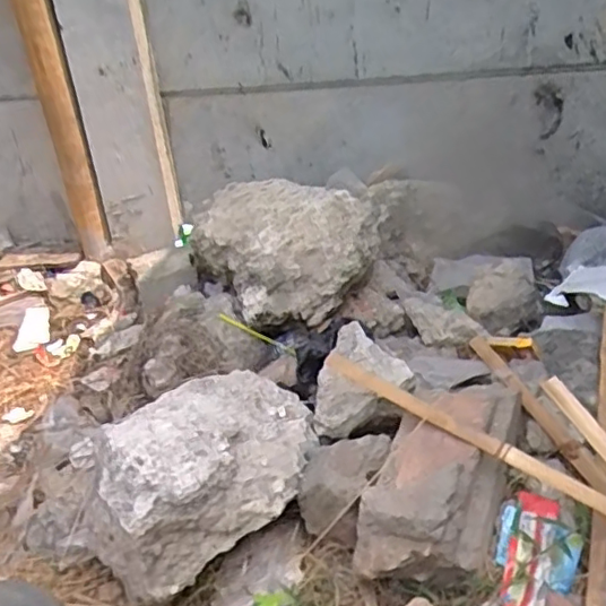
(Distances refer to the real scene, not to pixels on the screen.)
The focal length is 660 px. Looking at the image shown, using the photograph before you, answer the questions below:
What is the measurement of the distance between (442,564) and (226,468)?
29.7 centimetres

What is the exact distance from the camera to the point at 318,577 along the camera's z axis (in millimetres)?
892

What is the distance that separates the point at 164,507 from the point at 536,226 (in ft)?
3.386

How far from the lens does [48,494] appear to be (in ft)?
3.455

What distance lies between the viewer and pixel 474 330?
1.196m

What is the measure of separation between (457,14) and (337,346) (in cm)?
74.0

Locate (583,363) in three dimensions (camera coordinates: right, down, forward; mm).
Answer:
(477, 103, 1118)

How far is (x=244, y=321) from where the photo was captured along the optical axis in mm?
1226

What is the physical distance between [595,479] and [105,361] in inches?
36.14

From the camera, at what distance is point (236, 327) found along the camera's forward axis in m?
1.227

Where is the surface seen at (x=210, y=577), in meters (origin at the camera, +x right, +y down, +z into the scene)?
(-0.125, 0.373, 0.901)

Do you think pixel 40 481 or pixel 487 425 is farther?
pixel 40 481

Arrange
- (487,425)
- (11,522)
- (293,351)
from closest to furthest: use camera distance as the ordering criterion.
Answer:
(487,425), (11,522), (293,351)

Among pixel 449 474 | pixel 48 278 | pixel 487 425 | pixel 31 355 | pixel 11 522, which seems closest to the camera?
pixel 449 474

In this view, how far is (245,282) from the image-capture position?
1231 millimetres

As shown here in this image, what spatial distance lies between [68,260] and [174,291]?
0.371m

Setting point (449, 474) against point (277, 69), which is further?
point (277, 69)

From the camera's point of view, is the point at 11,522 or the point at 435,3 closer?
the point at 11,522

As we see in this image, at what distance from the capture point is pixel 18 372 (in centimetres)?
133.5

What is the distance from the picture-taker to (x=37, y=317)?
1.466m

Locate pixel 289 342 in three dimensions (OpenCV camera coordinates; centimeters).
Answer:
(-2.4, 7.3, 123.4)

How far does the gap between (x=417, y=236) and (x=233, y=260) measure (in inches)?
18.37

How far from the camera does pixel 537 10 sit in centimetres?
130.7
